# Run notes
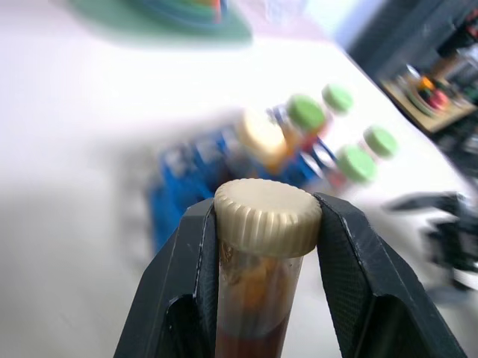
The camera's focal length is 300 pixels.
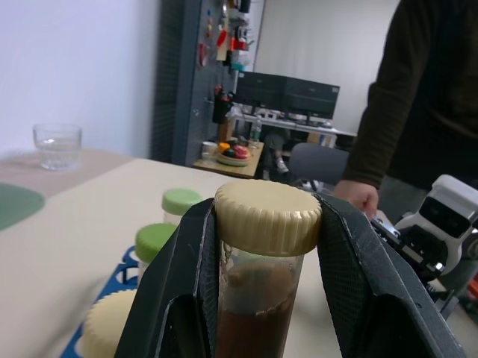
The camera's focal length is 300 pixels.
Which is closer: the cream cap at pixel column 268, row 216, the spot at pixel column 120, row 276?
cream cap at pixel column 268, row 216

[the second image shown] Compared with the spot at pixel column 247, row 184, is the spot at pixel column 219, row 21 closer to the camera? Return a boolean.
false

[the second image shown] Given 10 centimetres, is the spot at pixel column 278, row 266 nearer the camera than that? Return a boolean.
true

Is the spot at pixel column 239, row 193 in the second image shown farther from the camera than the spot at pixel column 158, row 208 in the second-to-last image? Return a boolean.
false

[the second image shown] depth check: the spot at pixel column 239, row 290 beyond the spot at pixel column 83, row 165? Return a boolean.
false

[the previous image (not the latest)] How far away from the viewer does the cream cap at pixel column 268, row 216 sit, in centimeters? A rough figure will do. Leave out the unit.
8

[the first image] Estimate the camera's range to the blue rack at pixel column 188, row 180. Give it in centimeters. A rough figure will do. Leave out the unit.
25

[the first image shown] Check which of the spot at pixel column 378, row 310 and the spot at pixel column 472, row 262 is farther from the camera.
spot at pixel column 472, row 262

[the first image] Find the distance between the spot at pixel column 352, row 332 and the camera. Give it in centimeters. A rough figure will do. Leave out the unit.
6

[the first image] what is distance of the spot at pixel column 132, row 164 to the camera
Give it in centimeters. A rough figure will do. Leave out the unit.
28

